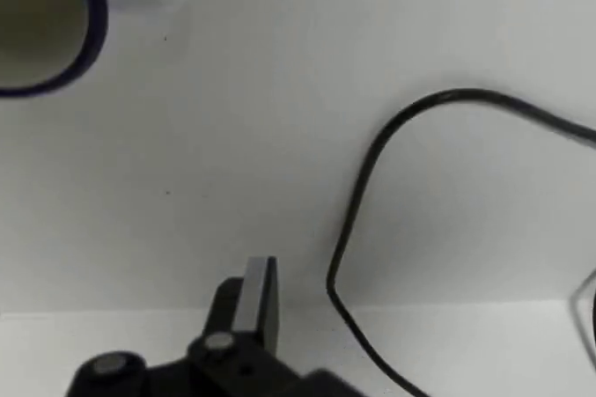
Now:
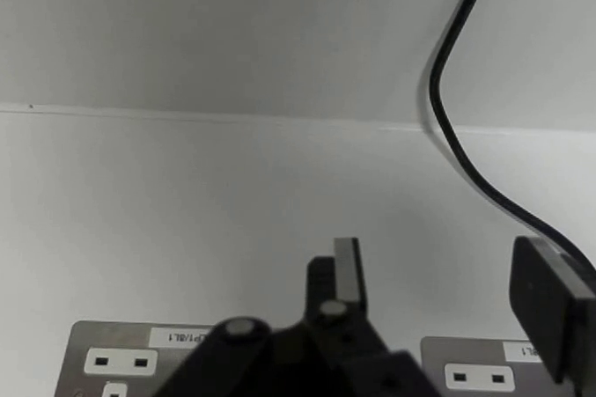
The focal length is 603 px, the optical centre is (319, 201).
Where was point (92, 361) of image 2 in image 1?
out of view
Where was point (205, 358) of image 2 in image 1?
on the gripper
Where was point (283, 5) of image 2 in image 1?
[196, 243]
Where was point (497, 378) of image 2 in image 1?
out of view
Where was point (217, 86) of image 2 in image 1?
[153, 292]
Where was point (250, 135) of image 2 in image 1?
[186, 325]
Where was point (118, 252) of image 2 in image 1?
out of view
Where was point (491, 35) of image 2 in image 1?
[370, 250]
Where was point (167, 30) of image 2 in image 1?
[106, 262]
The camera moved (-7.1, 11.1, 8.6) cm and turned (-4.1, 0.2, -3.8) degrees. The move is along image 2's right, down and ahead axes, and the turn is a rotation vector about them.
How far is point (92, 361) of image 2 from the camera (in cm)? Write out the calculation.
In image 1: out of view, so can't triangulate
Estimated depth ≈ 34.2 cm
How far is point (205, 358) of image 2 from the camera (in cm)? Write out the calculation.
In image 1: it moves with the camera, so can't triangulate
Estimated depth ≈ 10.9 cm
